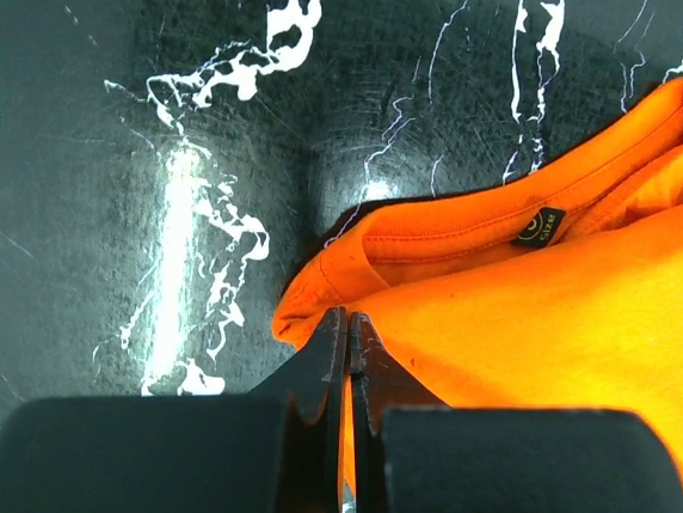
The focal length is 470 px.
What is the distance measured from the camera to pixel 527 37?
0.162 m

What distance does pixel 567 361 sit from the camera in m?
0.178

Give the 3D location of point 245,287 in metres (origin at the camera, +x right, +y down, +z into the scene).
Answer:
(-0.037, 0.012, 0.180)

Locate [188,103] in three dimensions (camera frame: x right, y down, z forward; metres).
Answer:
(-0.051, -0.051, 0.157)

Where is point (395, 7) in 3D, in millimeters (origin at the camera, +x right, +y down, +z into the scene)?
(18, -83, 155)

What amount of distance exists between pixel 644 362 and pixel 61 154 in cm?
23.6

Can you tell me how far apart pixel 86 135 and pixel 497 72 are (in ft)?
0.469

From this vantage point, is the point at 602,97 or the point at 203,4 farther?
the point at 602,97

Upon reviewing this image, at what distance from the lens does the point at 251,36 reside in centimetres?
15.3

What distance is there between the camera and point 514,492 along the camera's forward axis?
0.029 metres

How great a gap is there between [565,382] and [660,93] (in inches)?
4.58

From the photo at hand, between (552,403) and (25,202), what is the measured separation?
0.692 feet

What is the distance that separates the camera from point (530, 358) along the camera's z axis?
0.570 ft

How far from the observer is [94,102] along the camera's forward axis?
15.4cm

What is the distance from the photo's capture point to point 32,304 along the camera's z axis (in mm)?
172

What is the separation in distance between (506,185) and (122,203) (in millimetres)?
141

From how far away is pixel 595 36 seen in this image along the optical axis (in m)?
0.165

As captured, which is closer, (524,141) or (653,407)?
(524,141)

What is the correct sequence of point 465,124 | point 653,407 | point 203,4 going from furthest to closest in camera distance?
point 653,407
point 465,124
point 203,4

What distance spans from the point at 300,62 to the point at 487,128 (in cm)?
7.1

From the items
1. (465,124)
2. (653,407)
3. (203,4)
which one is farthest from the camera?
(653,407)

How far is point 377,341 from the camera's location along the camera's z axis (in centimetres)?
11.6
